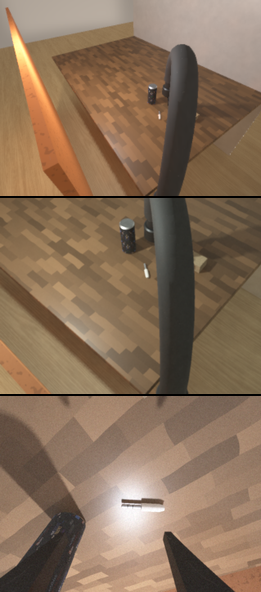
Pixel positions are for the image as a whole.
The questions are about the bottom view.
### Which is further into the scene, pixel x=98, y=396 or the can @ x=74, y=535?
The can @ x=74, y=535.

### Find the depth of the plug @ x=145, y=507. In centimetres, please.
17.3 cm.

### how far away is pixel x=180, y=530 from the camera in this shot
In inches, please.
8.6 in.

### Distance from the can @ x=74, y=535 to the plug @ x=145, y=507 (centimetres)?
10.8 cm.

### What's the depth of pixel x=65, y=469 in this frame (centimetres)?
15.1 cm.

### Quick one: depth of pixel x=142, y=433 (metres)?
0.130 m.

